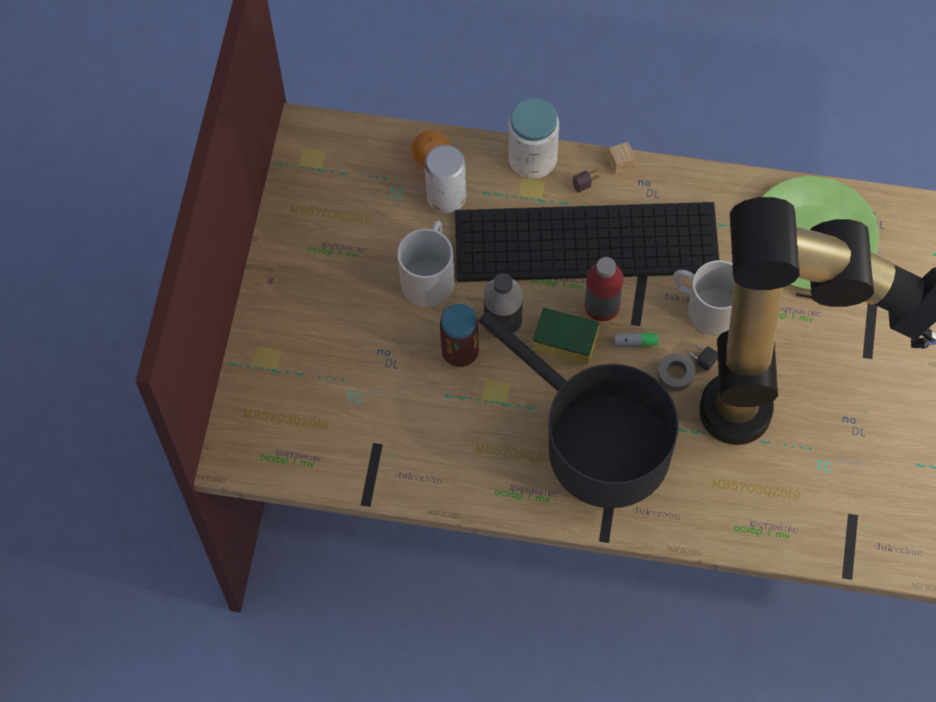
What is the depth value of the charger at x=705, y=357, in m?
3.24 m
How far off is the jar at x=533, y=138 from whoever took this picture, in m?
3.29 m
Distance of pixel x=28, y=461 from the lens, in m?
3.90 m
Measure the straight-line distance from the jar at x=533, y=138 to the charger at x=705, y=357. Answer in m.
0.45 m
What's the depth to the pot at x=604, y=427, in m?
3.21 m
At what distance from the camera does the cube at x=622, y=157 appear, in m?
3.38 m
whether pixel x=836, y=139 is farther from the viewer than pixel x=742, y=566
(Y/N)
Y
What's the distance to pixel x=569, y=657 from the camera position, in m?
3.72 m
